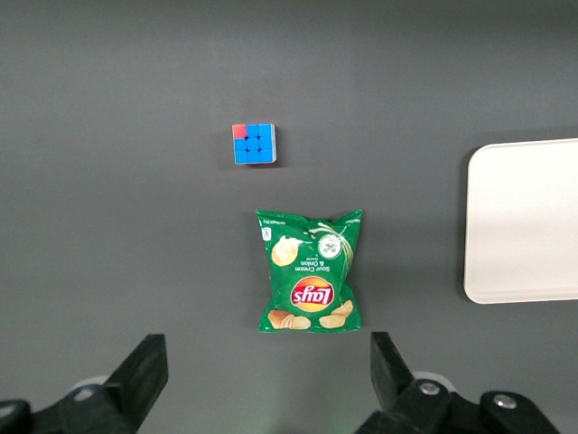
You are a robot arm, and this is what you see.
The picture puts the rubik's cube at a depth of twenty inches.
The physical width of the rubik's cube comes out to two inches.
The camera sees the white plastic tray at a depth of twenty-two inches.
